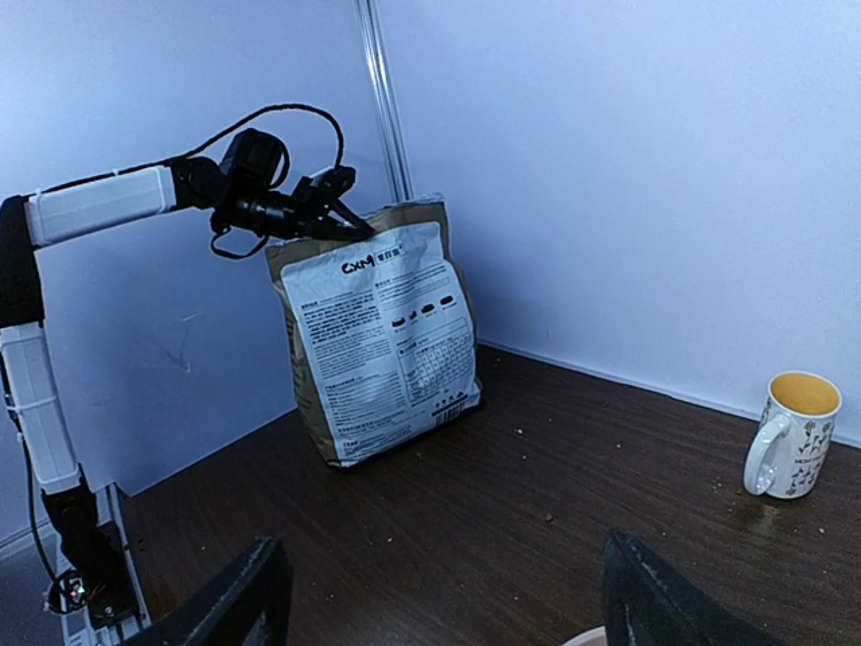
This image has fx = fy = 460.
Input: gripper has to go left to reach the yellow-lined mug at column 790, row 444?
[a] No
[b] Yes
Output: a
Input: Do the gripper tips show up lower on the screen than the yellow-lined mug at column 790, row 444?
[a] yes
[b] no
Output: a
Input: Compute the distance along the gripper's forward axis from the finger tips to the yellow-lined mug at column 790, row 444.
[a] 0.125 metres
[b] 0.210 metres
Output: b
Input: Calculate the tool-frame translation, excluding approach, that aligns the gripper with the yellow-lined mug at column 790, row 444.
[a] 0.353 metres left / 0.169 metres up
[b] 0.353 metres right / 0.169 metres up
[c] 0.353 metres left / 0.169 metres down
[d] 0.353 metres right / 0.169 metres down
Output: d
